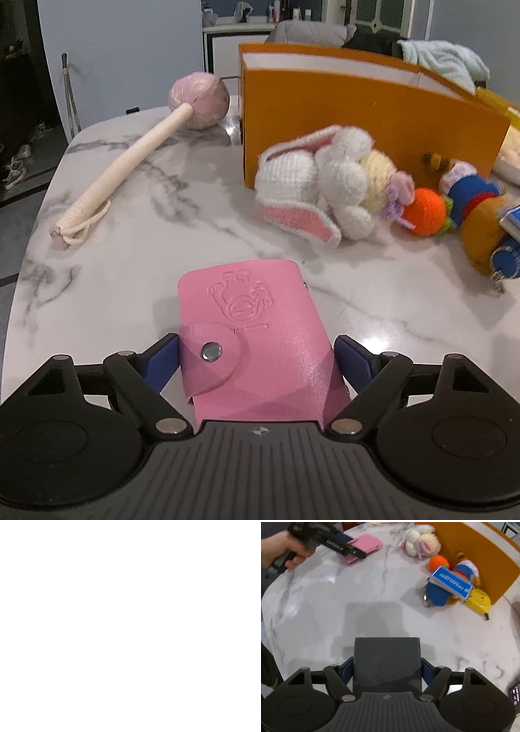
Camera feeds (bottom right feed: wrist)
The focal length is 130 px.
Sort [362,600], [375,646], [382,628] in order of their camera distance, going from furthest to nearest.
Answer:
1. [362,600]
2. [382,628]
3. [375,646]

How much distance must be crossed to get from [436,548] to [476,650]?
0.726ft

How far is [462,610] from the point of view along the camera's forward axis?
0.722 feet

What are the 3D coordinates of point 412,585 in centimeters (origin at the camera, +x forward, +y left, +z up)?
(24.3, -4.2, 7.9)

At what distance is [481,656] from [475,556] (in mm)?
193

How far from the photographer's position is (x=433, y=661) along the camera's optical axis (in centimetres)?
18.4

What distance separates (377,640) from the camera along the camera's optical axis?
12.5cm

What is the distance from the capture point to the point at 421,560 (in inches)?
10.94

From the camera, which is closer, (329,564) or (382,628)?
(382,628)

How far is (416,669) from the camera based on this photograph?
0.376ft

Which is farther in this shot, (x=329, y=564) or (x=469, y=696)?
(x=329, y=564)

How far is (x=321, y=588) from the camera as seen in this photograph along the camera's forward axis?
0.815 ft

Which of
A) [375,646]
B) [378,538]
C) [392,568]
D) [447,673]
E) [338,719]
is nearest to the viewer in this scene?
[338,719]

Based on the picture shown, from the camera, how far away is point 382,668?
0.11 m

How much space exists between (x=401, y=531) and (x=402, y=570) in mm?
208

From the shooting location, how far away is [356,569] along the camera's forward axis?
0.27 m

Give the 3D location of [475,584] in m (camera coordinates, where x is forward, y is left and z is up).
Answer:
(0.183, -0.143, 0.071)

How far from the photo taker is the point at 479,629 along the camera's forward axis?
20.4 centimetres

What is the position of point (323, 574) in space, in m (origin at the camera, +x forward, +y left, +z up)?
(0.268, 0.157, 0.126)

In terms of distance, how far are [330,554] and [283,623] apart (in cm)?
22.4

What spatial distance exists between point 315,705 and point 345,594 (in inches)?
8.76

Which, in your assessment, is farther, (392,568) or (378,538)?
(378,538)

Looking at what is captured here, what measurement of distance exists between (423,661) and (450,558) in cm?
26.4
